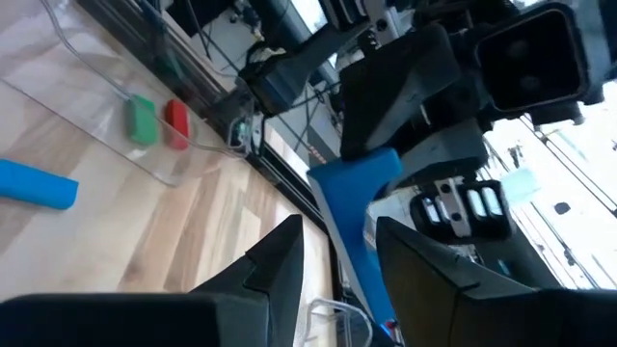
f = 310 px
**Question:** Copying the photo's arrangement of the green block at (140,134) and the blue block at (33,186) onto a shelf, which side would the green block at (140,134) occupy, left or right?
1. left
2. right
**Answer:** 2

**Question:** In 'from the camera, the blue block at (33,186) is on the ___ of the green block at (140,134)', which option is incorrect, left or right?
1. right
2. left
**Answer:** 1

